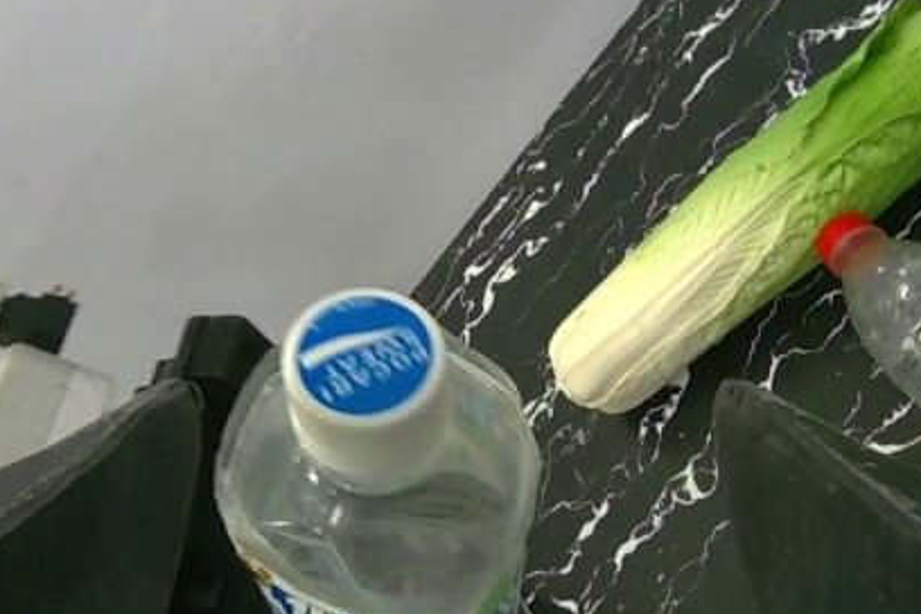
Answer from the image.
With the gripper fingers opening to 0.04 m, is the white cap at <364, 355> narrow enough to fit between them?
yes
Taking the white cap at <364, 355> as the fixed target, in which direction, right or left, must the red cap at <840, 226> travel within the frame?
left
Is the red cap at <840, 226> farther from the camera than the white cap at <364, 355>? Answer farther if so, closer if not.
farther
which way does the white cap at <364, 355> move in the image to get to the red cap at <840, 226>, up or down?
up
